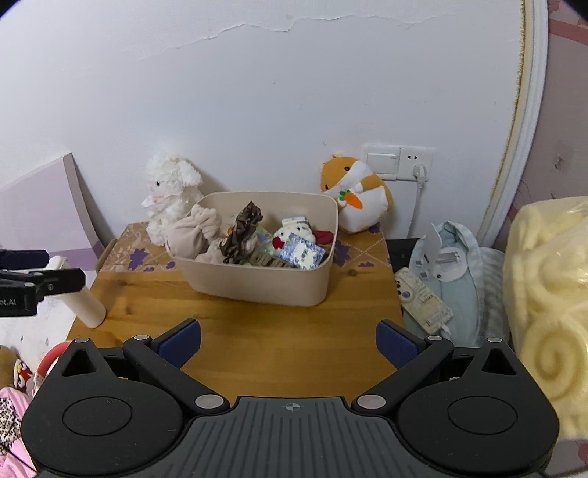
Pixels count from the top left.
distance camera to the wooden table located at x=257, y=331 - 47.0 cm.
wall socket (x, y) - x=398, y=161
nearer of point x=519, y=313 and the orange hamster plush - Point x=519, y=313.
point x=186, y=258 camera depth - 45.5 cm.
